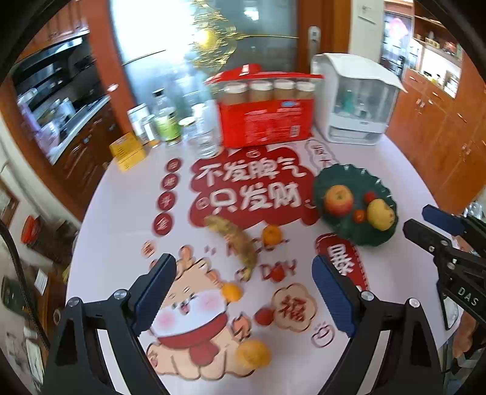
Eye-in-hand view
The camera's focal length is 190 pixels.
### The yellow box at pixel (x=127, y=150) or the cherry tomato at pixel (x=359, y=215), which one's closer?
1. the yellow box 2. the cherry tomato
2. the cherry tomato

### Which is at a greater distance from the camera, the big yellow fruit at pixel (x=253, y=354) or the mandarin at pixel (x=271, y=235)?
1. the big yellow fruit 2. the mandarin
2. the mandarin

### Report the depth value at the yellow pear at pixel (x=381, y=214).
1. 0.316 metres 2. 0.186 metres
1. 0.316 metres

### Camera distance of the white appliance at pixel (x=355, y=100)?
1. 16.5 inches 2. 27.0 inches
1. 16.5 inches

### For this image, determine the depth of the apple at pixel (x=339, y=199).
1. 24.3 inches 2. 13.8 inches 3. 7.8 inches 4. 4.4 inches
2. 13.8 inches

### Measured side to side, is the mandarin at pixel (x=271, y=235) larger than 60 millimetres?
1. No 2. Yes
1. No

